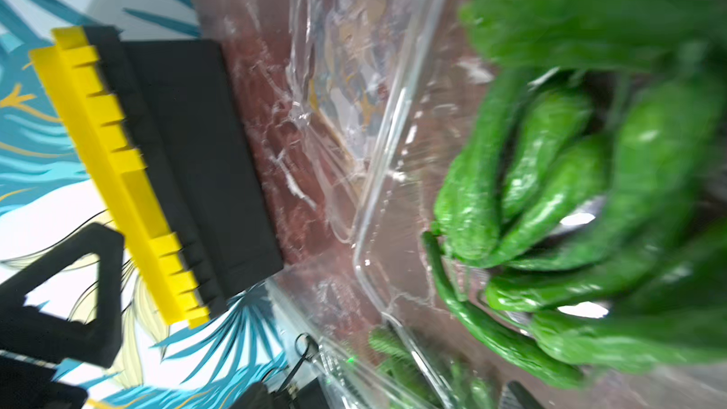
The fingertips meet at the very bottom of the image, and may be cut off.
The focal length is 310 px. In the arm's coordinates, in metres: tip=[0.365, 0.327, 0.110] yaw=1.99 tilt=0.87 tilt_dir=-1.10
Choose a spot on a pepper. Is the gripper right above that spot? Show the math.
Pepper: at (668, 129)
Spot straight below the gripper: (511, 289)
Offset right in the image ~ 0.032 m
Offset up in the image ~ 0.073 m
Image right, in the arm's axes = (cos(yaw), sin(yaw)) = (cos(1.99), sin(1.99)) = (-0.407, 0.913)
Image up, in the arm's axes = (-sin(yaw), cos(yaw)) = (-0.913, -0.407)
Move = offset right * image right + offset up * image up = 0.032 * (-0.407, 0.913) + 0.073 * (-0.913, -0.407) = (-0.080, 0.000) m
Target = tip + move = (0.365, 0.327) + (-0.080, 0.000) = (0.285, 0.327) m
Length of the move = sqrt((-0.080)**2 + 0.000**2) = 0.080 m
Lined up (within 0.02 m)? 0.080 >= 0.02, so no
